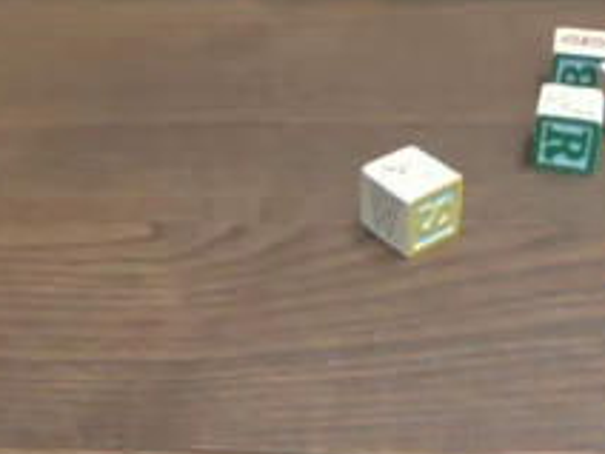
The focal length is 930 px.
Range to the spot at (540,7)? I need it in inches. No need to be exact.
23 in.
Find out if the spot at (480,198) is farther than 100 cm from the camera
No.
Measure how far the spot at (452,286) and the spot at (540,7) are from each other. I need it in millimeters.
294 mm.
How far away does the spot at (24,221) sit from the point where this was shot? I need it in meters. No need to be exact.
0.42 m.
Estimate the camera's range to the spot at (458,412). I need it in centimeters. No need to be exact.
32 cm.
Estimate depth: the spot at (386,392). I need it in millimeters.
330 mm.
